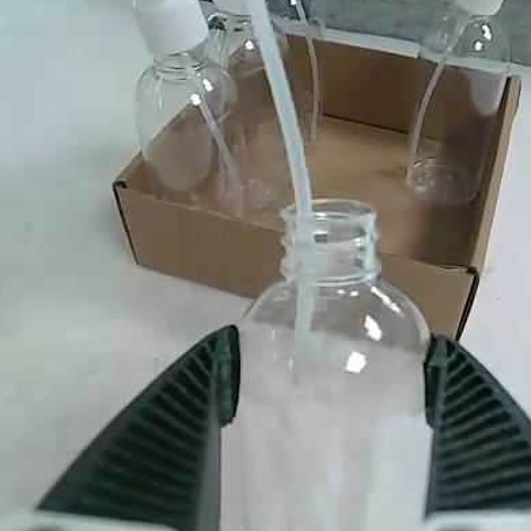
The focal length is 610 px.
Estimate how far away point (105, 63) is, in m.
0.423
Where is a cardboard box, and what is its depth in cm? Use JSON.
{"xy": [431, 246], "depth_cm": 31.7}
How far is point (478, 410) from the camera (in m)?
0.105
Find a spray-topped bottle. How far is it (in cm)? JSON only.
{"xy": [467, 49], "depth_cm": 26.5}
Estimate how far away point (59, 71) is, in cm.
41.1
